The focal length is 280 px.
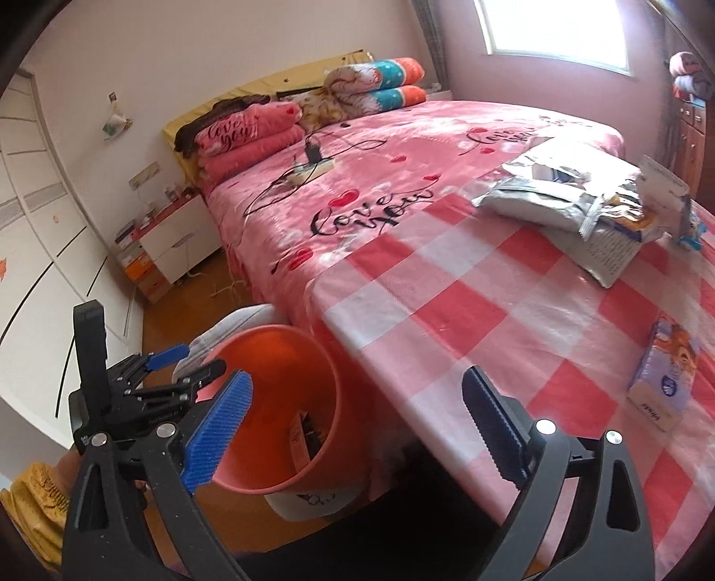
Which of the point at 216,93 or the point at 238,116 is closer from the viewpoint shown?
the point at 238,116

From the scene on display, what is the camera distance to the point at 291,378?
0.406m

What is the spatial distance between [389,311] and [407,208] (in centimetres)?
35.5

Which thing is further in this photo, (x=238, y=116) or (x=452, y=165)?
(x=238, y=116)

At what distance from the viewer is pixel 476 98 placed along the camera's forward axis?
207.7 centimetres

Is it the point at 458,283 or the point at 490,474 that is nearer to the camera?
the point at 490,474

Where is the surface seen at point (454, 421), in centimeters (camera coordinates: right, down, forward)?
(5.7, 7.7, 14.8)

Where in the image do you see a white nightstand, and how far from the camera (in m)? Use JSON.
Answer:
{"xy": [178, 236], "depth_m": 1.432}

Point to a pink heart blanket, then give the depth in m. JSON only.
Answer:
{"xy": [370, 178], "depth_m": 0.706}

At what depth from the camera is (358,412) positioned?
0.912ft

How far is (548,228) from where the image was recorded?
0.225m

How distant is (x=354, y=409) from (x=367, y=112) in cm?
188.7

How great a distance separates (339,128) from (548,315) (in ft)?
5.383

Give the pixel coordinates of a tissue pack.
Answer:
(666,380)

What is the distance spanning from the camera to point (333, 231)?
1.718ft

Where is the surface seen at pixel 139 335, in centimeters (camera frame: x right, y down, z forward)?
(-139.7, 25.4, 130.7)

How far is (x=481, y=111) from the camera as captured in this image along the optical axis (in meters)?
1.123

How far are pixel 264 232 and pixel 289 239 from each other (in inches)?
5.11

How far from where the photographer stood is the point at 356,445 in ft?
0.881

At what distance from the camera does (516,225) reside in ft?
0.824
